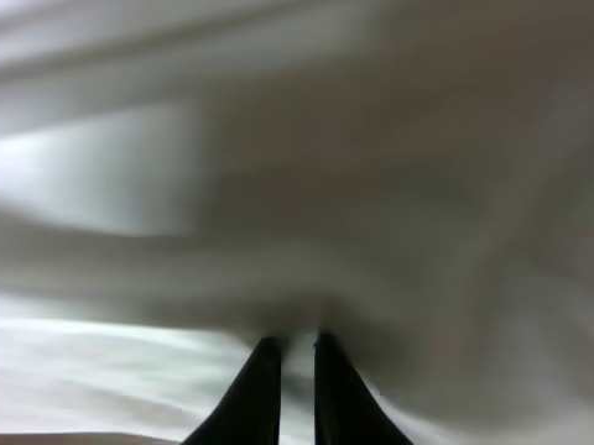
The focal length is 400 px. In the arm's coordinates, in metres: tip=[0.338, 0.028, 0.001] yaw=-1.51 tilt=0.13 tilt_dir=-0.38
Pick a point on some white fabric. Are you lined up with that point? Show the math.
White fabric: pixel (98, 171)
Going straight down, the gripper lands at: (295, 350)
Error right in the image: about -0.041 m
Error up in the image: about 0.047 m
Image right, in the arm's axes = (cos(yaw), sin(yaw)) = (cos(-1.51), sin(-1.51)) = (0.061, -0.998)
Image up, in the arm's axes = (-sin(yaw), cos(yaw)) = (0.998, 0.061)
Move = error right * image right + error up * image up = -0.041 * (0.061, -0.998) + 0.047 * (0.998, 0.061) = (0.044, 0.044) m
Goal = tip + move = (0.338, 0.028) + (0.044, 0.044) = (0.382, 0.072) m
Length of the move = sqrt(0.044^2 + 0.044^2) = 0.062 m
Lined up (within 0.02 m)? 0.062 >= 0.02, so no
